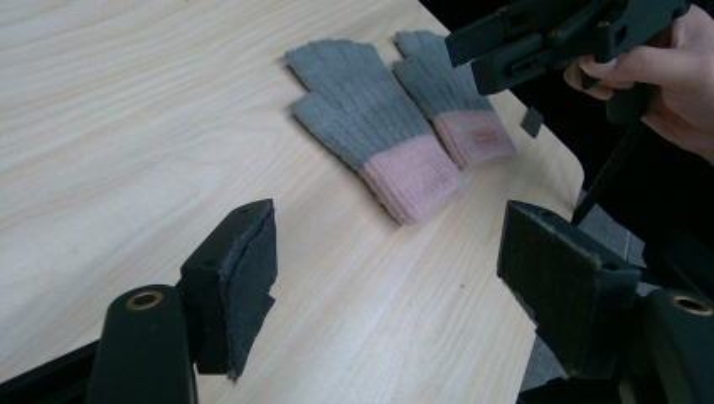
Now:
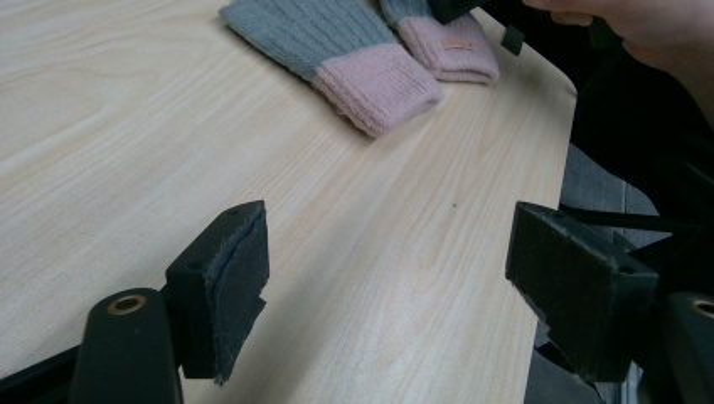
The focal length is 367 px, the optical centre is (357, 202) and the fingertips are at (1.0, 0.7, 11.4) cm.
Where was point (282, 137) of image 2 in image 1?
[331, 220]
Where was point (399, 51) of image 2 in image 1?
[432, 143]
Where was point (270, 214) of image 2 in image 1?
[318, 289]
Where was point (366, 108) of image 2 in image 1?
[401, 203]
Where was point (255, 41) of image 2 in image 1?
[316, 133]
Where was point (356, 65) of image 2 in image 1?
[396, 160]
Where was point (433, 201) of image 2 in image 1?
[445, 281]
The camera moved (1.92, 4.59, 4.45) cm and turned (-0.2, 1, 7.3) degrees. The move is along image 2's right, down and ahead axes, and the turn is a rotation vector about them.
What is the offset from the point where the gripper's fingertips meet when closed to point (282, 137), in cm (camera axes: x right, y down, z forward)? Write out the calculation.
Match in image 1: (331, 220)
Lens distortion: small
Corrected for the turn = (331, 220) rotated by (0.2, -1, -7.3) degrees = (327, 222)
Shift in y = 222 - 137 = 85 px
Pixels from centre = 222 - 202 = 20 px
Depth = (focal length * move down - pixels from centre * move ahead) / shift = (367 * 4.59 - 20 * 4.45) / 85 = (1684.53 - 89) / 85 = 1595.53 / 85 = 18.8 cm
Right of the camera = (x - centre x) * depth / focal length = (282 - 357) * 18.8 / 367 = -3.8 cm
Down from the camera = (y - centre y) * depth / focal length = (137 - 202) * 18.8 / 367 = -3.3 cm
Offset = (right, down, depth) - fingertips = (-3.8, -3.3, 18.8) - (1.0, 0.7, 11.4) = (-4.8, -4.0, 7.4) cm
If I closed now, would that point be between the fingertips? no
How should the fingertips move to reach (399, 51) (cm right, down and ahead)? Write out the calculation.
Match in image 1: (432, 143)
Lens distortion: small
Corrected for the turn = (432, 143) rotated by (0.2, -1, -7.3) degrees = (417, 133)
Shift in y = 133 - 51 = 82 px
Pixels from centre = 133 - 202 = -69 px
Depth = (focal length * move down - pixels from centre * move ahead) / shift = (367 * 4.59 - (-69) * 4.45) / 82 = (1684.53 - (-307.05)) / 82 = 1991.58 / 82 = 24.3 cm
Right of the camera = (x - centre x) * depth / focal length = (399 - 357) * 24.3 / 367 = 2.8 cm
Down from the camera = (y - centre y) * depth / focal length = (51 - 202) * 24.3 / 367 = -10.0 cm
Offset = (right, down, depth) - fingertips = (2.8, -10.0, 24.3) - (1.0, 0.7, 11.4) = (1.8, -10.7, 12.9) cm
If I closed now, would that point be between the fingertips? no
